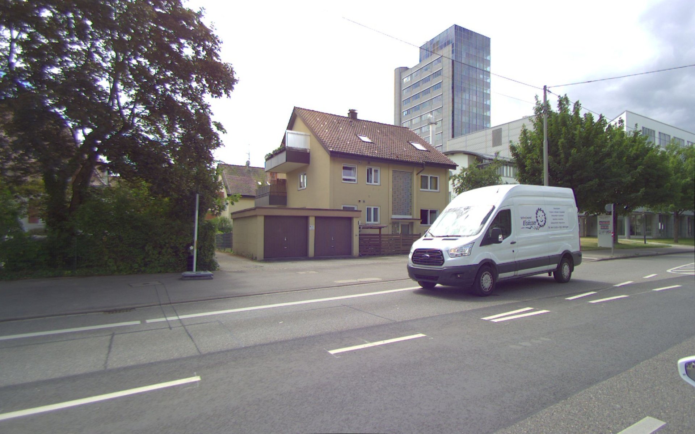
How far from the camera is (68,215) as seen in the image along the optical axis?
451 inches

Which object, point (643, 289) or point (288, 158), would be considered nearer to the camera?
point (643, 289)

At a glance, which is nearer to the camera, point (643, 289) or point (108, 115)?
point (643, 289)

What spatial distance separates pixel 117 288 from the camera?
9.27m

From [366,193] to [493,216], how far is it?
613 inches

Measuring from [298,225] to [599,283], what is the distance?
13714mm

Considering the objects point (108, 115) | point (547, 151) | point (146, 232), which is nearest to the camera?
point (108, 115)

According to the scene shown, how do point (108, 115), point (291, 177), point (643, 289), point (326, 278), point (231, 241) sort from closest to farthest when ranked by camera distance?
point (643, 289)
point (108, 115)
point (326, 278)
point (231, 241)
point (291, 177)

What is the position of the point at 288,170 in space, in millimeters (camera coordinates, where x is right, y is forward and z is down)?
(-5194, 30177, -3994)

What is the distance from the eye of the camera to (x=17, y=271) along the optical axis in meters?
11.2

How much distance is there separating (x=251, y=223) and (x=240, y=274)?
6879mm

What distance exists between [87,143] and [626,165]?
113ft

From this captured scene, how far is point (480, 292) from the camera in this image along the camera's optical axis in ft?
27.6

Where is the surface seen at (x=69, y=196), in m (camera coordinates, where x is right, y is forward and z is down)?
(-9.22, 11.71, -0.72)

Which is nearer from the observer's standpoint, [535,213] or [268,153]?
[535,213]

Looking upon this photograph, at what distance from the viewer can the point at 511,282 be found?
9838 millimetres

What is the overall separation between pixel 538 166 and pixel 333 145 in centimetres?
1486

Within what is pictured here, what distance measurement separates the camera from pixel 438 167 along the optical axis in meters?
29.5

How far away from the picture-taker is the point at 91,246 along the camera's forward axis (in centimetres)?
1145

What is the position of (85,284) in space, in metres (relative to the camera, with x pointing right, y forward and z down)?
(-7.00, 9.43, 1.66)

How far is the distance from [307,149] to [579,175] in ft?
62.7

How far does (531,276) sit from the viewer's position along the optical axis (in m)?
11.1

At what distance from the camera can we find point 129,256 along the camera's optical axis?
37.9 feet
